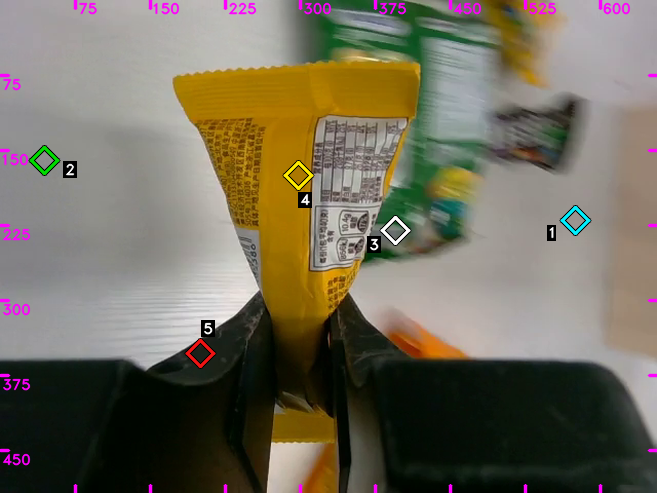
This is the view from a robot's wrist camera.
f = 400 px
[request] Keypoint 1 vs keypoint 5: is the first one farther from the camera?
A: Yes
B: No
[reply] A
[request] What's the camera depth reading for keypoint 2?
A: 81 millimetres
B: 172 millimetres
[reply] B
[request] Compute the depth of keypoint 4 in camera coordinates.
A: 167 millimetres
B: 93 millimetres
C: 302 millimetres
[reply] B
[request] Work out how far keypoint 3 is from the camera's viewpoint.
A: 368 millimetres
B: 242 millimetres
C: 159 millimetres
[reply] B
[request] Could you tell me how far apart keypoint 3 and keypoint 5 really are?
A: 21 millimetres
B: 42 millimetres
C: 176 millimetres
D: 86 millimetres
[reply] C
